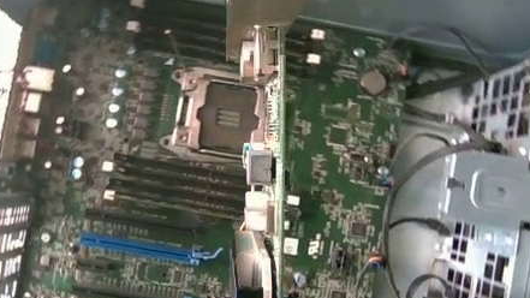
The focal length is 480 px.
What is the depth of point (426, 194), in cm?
40.8
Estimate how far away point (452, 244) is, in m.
0.40
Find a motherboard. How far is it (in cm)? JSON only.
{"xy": [142, 138], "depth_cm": 38.7}
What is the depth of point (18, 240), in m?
0.36
